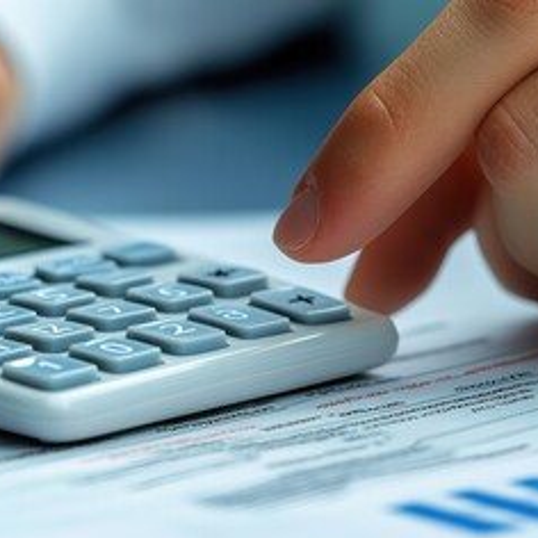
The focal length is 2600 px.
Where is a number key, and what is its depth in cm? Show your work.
Location: (242, 320)
Endpoints: (190, 313), (288, 327)
Span in the image = sqrt((288 - 190)**2 + (327 - 313)**2) = 99 px
True span ~ 1.5 cm
Depth = focal length * true span / span in the image = 2600 * 1.5 / 99 = 39.4 cm
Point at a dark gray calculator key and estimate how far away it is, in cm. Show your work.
Location: (302, 306)
Endpoints: (251, 297), (347, 313)
Span in the image = sqrt((347 - 251)**2 + (313 - 297)**2) = 97 px
True span ~ 1.5 cm
Depth = focal length * true span / span in the image = 2600 * 1.5 / 97 = 40.2 cm
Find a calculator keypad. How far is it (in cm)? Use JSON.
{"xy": [90, 315], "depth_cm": 38.9}
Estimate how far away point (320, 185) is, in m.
0.399
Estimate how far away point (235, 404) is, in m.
0.380
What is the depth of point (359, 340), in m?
0.390
